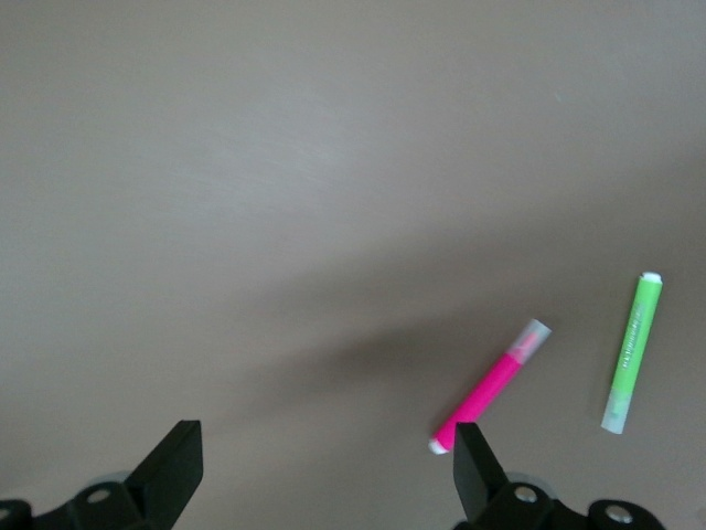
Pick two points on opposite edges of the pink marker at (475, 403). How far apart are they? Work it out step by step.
Actual size ≈ 13.5 cm
Edge pixels: (434, 451), (543, 324)
Size in the image = √((543 - 434)² + (451 - 324)²) = 167 px
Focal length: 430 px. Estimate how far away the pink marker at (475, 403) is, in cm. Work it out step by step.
Distance from the camera = focal length · actual size / size in the image = 430 · 13.5 / 167 = 34.8 cm
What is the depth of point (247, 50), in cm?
30.1
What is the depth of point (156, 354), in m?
0.329
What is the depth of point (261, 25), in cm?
29.9
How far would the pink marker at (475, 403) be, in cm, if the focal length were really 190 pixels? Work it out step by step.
Distance from the camera = focal length · actual size / size in the image = 190 · 13.5 / 167 = 15.4 cm
